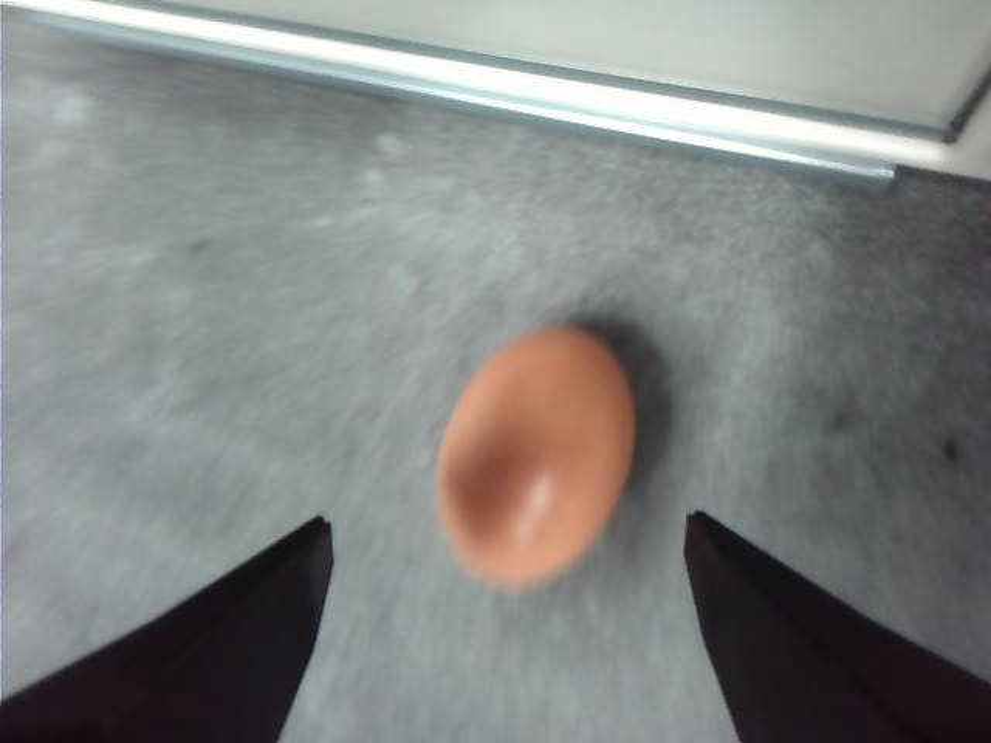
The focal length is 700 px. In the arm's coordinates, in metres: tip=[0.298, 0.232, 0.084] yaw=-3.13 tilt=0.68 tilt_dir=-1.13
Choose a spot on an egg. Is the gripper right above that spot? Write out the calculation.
Egg: at (534, 457)
Spot straight below the gripper: (551, 538)
Error right in the image: about -0.002 m
Error up in the image: about 0.017 m
Image right, in the arm's axes = (cos(yaw), sin(yaw)) = (cos(-3.13), sin(-3.13)) = (-1.000, -0.012)
Image up, in the arm's axes = (-sin(yaw), cos(yaw)) = (0.012, -1.000)
Move = error right * image right + error up * image up = -0.002 * (-1.000, -0.012) + 0.017 * (0.012, -1.000) = (0.002, -0.017) m
Target = tip + move = (0.298, 0.232) + (0.002, -0.017) = (0.300, 0.215) m
Distance to move = sqrt(0.002^2 + (-0.017)^2) = 0.017 m
Lined up (within 0.02 m)? 0.017 < 0.02, so yes
